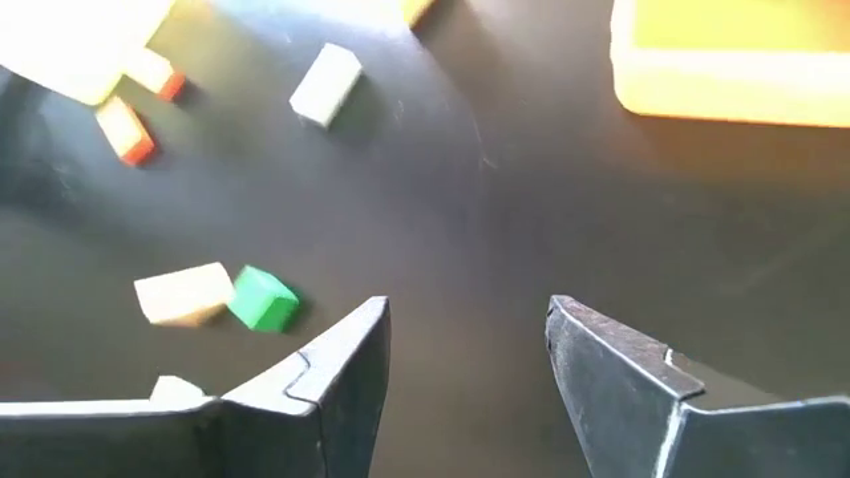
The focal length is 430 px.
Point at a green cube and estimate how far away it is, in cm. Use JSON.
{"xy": [262, 299], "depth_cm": 29.7}
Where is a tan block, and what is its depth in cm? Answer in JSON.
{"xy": [183, 292], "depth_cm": 33.3}
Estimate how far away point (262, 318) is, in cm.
29.8
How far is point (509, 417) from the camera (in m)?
0.26
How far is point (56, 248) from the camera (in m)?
0.41
